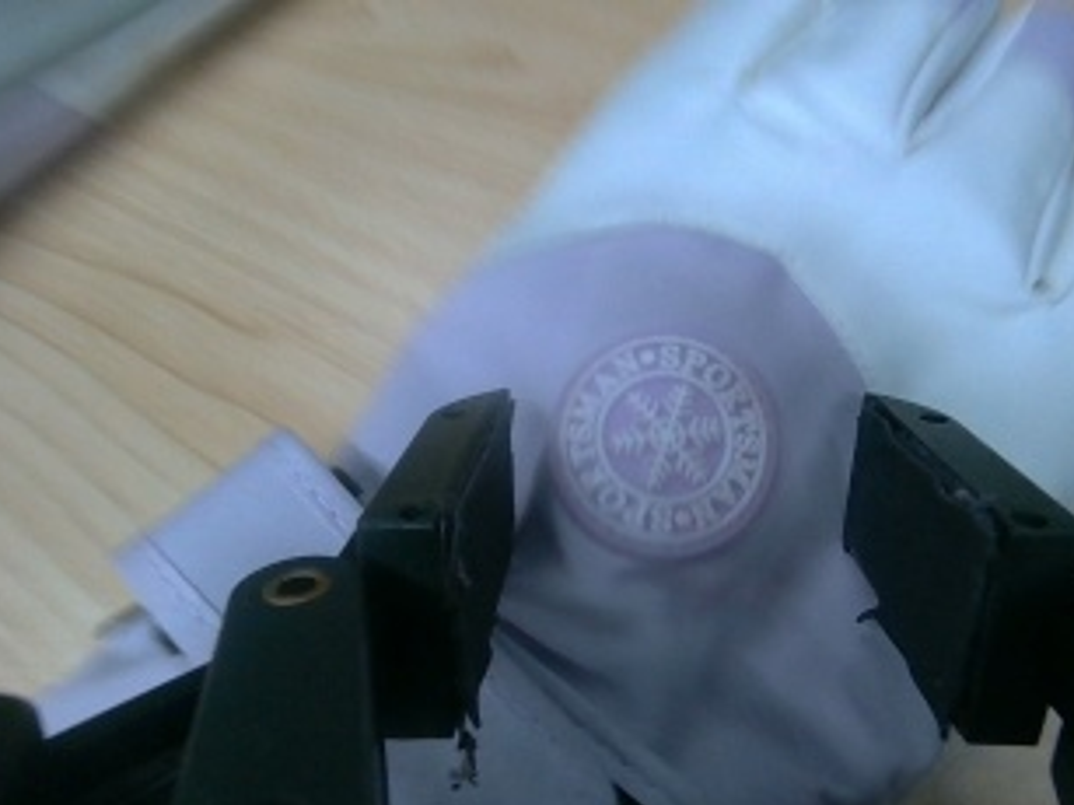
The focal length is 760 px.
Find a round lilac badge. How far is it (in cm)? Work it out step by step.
Position in the image: (666, 442)
Opposite edges: (557, 446), (774, 446)
Apparent size = 774 - 557 = 217 px
Real size ≈ 2.8 cm
Distance = focal length × real size / apparent size = 760 × 2.8 / 217 = 9.8 cm
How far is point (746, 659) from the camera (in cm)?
9.5
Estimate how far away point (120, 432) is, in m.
0.16
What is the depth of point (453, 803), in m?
0.08
